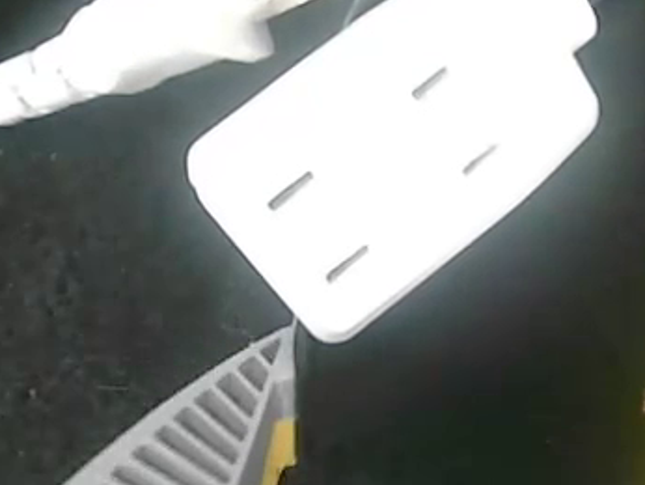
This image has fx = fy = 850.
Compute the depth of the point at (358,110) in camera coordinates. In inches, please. 4.0 inches
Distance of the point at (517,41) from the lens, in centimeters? 10.4 centimeters
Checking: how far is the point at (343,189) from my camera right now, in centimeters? 10.4 centimeters
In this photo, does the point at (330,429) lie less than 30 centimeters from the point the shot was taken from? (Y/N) Y
